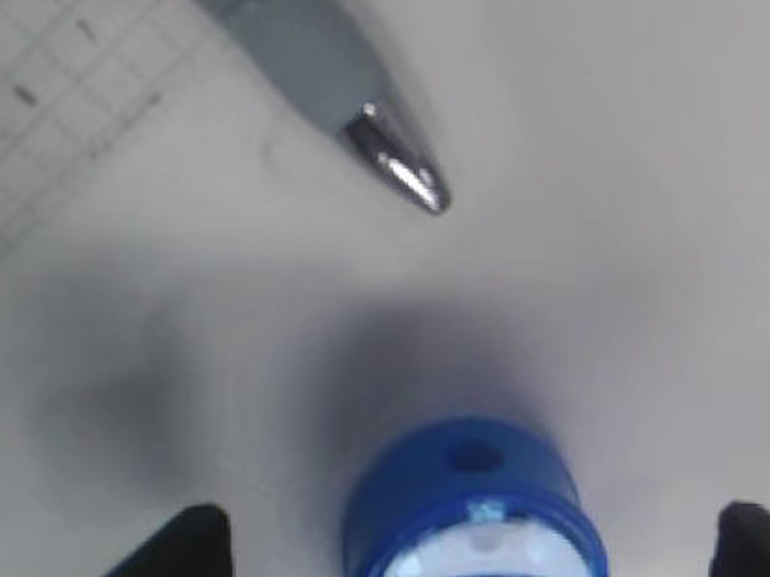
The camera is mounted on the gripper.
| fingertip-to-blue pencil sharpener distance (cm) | 0.4 |
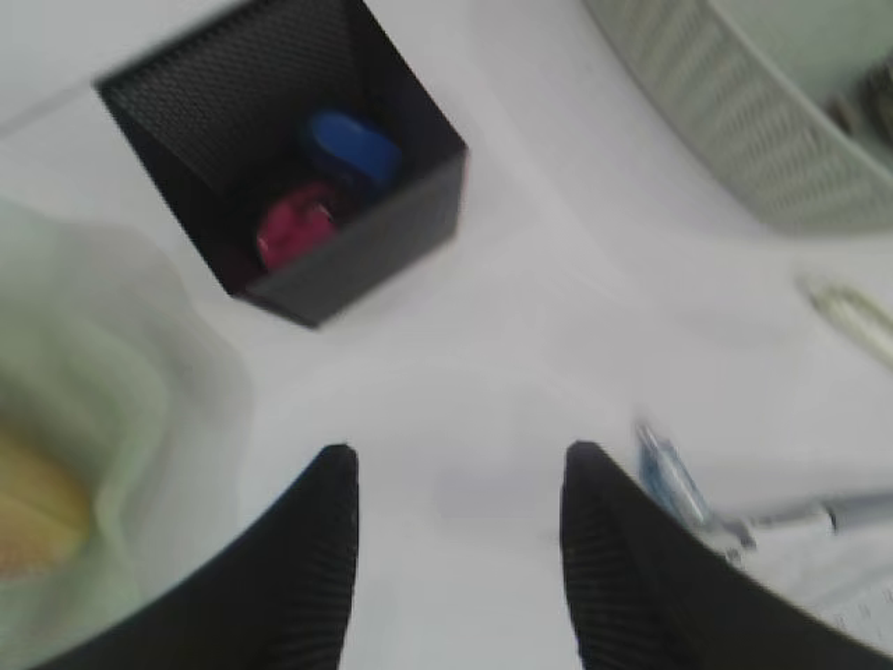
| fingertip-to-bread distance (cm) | 17.7 |
